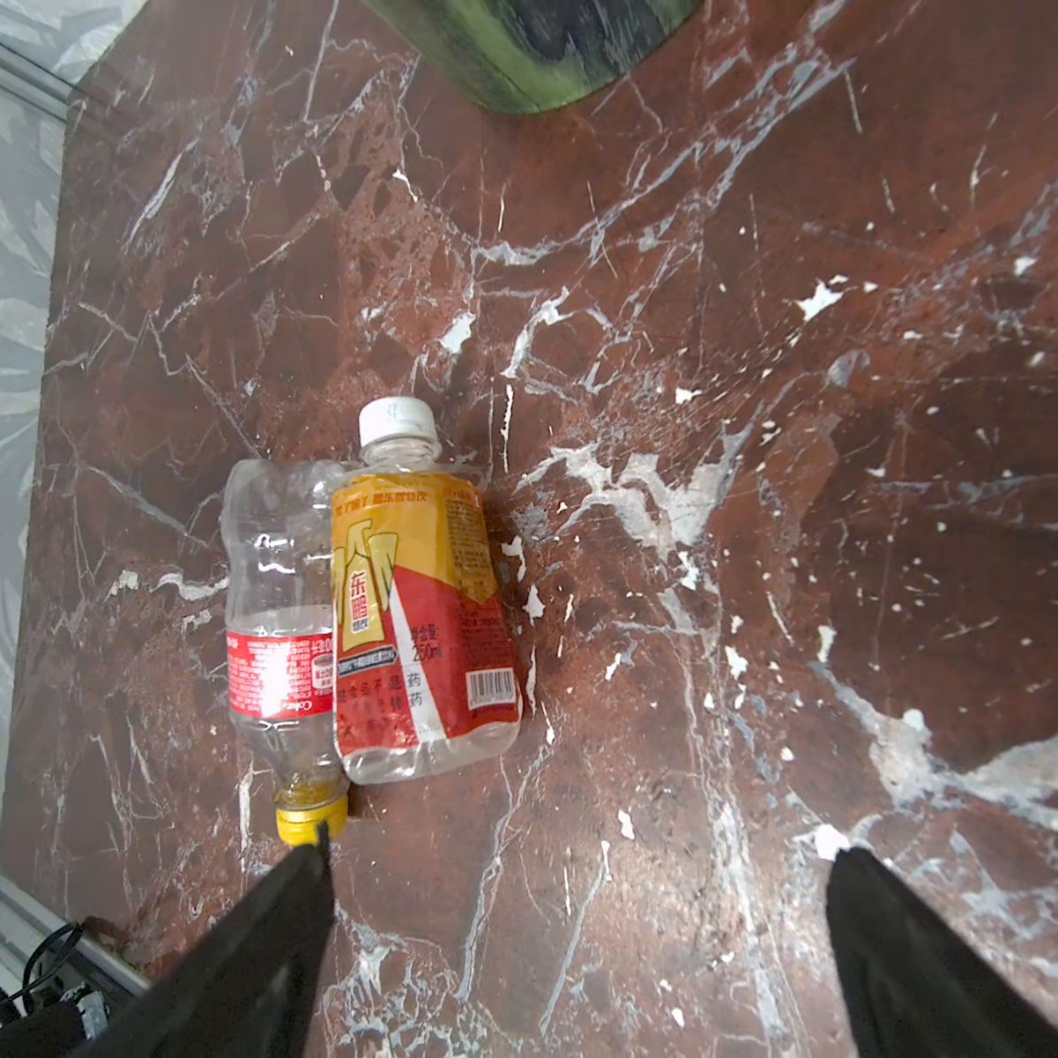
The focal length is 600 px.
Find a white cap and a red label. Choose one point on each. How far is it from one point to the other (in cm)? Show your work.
White cap: pixel (396, 416), depth ≈ 23.6 cm
Red label: pixel (279, 666), depth ≈ 23.9 cm
Gap in the image plane ≈ 10.5 cm
Depth gap = 23.9 − 23.6 = 0.3 cm
Distance = √(gap in the image plane² + depth gap²) = √(10.5² + 0.3²) = 10.5 cm
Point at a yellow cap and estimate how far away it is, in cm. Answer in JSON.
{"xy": [296, 821], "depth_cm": 26.2}
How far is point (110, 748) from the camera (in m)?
0.429
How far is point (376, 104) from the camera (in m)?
0.324
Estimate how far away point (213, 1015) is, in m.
0.065
